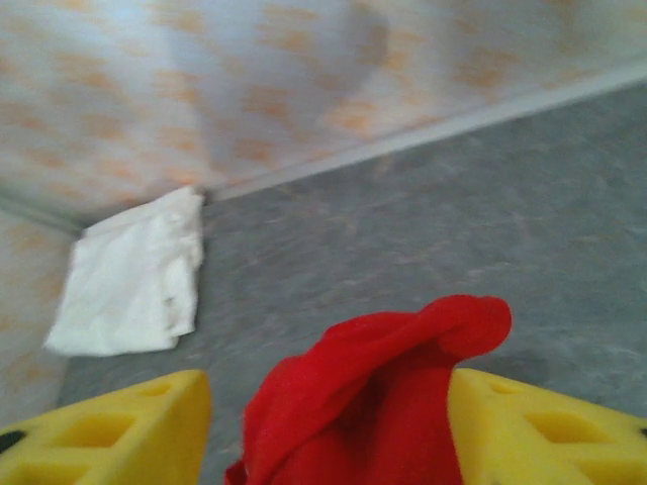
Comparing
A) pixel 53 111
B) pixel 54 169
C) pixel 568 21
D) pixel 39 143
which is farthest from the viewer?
pixel 54 169

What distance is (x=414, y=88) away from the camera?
39.9 centimetres

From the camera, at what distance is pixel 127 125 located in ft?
1.568

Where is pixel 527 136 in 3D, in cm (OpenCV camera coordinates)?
(18.6, -9.5, 36.5)

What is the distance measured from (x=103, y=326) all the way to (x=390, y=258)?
0.416 meters

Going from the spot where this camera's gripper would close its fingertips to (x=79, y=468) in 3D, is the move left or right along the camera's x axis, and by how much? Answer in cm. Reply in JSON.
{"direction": "left", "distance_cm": 3.6}

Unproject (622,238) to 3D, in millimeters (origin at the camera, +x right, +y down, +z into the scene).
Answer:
(224, 0, 298)

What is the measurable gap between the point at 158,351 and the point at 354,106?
397 mm

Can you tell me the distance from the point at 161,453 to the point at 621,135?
1.289 ft

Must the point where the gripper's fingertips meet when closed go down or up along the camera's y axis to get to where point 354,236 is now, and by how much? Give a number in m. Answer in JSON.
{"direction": "up", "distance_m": 0.038}

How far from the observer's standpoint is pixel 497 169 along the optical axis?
369mm

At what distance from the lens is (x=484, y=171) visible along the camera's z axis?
1.230 feet

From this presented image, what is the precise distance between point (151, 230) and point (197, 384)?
1.704ft

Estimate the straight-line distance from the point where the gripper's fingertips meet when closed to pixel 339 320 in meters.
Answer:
0.308

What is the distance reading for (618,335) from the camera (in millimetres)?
278

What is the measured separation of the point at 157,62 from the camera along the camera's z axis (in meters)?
0.384

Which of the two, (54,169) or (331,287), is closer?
(331,287)

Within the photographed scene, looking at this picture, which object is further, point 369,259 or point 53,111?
point 53,111

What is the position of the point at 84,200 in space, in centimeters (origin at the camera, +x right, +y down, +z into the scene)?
(-41.3, -6.6, 66.5)

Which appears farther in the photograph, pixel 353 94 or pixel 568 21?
pixel 353 94

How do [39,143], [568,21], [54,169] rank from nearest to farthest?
[568,21]
[39,143]
[54,169]

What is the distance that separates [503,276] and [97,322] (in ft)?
1.736

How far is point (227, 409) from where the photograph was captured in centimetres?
42.8

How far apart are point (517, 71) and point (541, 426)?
0.386 metres

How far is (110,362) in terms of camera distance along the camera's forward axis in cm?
56.4

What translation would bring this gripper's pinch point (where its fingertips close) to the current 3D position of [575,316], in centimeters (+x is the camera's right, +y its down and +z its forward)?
(18.6, 2.3, 20.2)

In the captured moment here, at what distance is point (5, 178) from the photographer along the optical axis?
1.993ft
